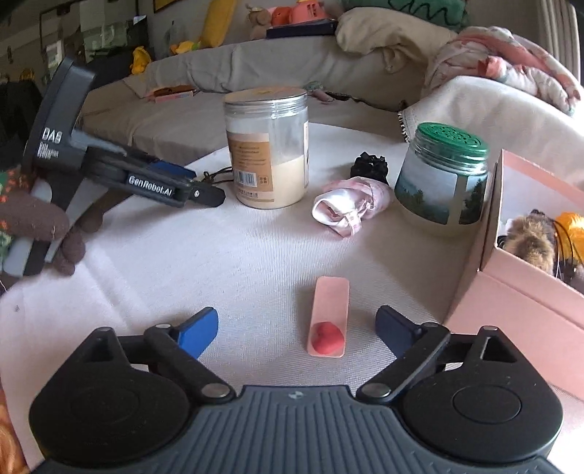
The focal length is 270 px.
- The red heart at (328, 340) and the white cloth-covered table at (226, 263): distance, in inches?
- Straight line: 3.9 in.
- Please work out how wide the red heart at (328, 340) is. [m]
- About 0.017 m.
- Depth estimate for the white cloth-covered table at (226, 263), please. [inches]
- Looks like 7.8 in.
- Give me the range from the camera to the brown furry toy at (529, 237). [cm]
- The depth is 15.0 cm.
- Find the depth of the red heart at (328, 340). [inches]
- I'd say 5.5 in.
